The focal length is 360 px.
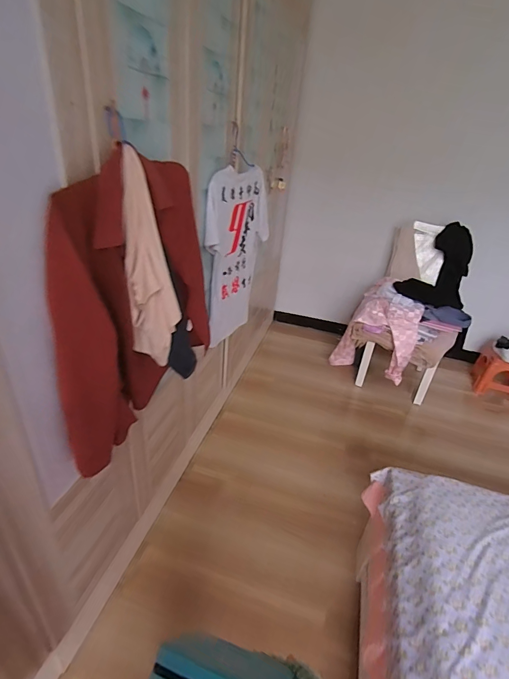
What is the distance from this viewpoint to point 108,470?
0.983 metres

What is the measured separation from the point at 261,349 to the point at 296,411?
19.37 inches

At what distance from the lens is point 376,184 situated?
2.375 meters

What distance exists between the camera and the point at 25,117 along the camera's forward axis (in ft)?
1.776

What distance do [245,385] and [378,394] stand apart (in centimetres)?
80.6

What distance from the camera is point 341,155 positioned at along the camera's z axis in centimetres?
234.0

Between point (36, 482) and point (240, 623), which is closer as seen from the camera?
point (36, 482)

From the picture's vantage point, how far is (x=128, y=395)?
906 mm

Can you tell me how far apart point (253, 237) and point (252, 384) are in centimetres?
107.5

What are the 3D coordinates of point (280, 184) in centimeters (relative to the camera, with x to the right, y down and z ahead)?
(14.2, -84.0, 196.9)

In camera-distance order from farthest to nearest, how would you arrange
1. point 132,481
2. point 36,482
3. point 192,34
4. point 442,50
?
point 442,50 > point 132,481 > point 192,34 > point 36,482

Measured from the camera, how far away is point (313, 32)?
6.394 ft

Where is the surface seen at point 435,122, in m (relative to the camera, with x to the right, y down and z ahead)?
(1.076, -1.290, 2.161)

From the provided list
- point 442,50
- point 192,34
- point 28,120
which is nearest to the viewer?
point 28,120

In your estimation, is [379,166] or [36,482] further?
[379,166]

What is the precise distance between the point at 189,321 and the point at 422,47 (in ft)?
6.950

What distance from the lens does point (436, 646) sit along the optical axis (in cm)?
70.9

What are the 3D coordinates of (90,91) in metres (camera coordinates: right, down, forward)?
(-0.289, -0.437, 0.641)

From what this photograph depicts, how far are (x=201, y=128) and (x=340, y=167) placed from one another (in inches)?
62.33

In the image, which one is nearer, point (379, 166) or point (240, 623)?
point (240, 623)

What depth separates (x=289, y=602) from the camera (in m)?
1.247

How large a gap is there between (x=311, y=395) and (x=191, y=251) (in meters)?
1.545

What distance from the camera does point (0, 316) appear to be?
61.2 cm
